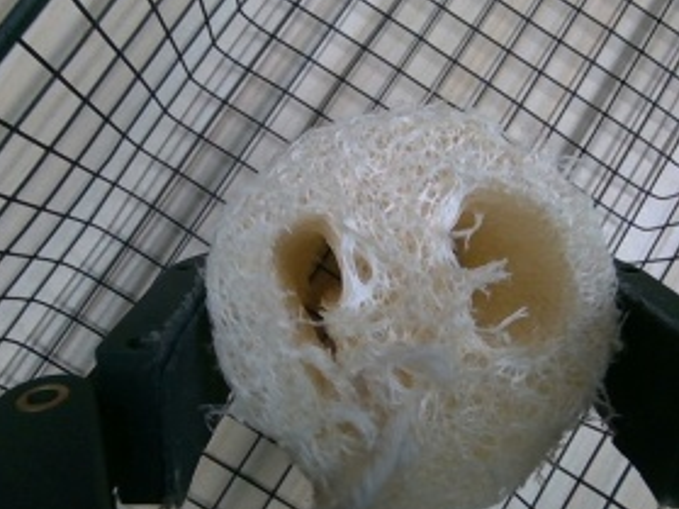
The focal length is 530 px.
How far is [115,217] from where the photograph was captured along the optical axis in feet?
0.52

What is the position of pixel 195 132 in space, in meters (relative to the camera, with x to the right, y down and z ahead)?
(-0.044, -0.037, 0.163)

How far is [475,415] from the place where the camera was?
0.199ft

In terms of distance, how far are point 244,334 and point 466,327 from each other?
0.086ft

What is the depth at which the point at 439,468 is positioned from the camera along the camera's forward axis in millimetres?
61

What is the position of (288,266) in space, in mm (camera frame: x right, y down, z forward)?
(-6, 2, 65)

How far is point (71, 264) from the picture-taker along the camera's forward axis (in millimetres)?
158

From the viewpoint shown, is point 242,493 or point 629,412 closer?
point 629,412

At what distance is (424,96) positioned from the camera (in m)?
0.17

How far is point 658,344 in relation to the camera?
7.3cm

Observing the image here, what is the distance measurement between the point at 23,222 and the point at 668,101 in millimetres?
211

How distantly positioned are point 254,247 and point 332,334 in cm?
1.4

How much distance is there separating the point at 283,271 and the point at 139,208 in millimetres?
111

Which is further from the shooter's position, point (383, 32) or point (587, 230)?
point (383, 32)

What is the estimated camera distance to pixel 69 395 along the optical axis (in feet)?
0.21

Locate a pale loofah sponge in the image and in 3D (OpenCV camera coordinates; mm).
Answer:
(410,315), at (8, 7, 63)

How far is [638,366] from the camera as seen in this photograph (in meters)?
0.08

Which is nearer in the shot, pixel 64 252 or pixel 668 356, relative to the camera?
pixel 668 356
